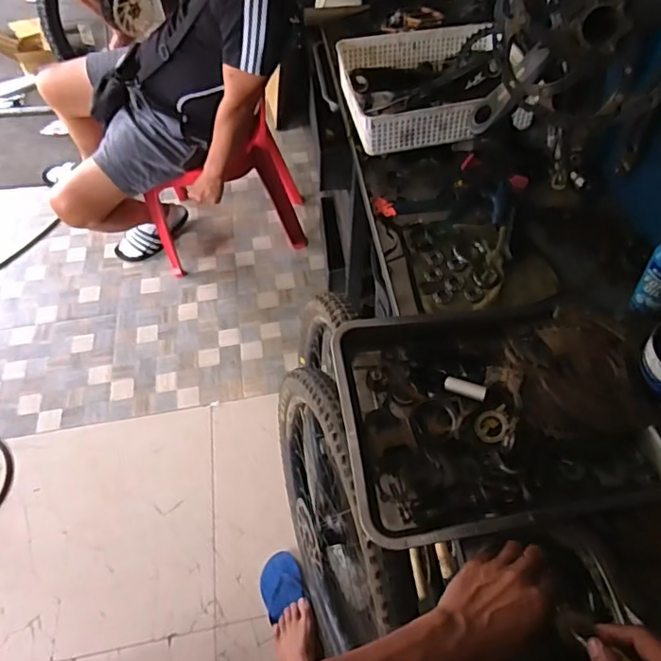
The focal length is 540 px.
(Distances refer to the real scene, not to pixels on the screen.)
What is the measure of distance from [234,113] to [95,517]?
1.155m

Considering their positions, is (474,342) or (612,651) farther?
(474,342)

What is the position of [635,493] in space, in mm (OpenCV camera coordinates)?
(371, 196, 627)

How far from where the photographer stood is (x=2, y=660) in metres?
1.387

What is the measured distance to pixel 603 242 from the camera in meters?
0.892

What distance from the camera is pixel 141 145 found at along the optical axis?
5.245 feet

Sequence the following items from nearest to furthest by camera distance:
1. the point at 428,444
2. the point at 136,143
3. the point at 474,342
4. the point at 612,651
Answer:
the point at 612,651, the point at 428,444, the point at 474,342, the point at 136,143

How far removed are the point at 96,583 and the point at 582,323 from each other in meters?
1.355

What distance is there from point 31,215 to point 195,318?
0.833 m

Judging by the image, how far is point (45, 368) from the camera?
1.821 meters

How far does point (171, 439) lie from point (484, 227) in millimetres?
1164

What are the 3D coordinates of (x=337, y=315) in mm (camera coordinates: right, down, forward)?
(19, -32, 1069)

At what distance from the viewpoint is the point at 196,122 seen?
1557 millimetres

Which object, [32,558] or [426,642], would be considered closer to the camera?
[426,642]

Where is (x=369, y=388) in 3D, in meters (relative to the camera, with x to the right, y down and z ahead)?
(0.055, 0.075, 0.721)

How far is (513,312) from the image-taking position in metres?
0.750

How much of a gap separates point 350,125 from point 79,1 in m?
2.010

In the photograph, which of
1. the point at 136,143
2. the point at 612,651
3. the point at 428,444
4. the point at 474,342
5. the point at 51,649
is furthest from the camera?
the point at 136,143

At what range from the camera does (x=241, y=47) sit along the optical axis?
1.337m

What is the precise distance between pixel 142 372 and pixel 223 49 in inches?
39.18

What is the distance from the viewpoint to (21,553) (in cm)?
151.7

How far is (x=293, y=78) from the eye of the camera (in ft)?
7.280

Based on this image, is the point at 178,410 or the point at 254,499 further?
the point at 178,410
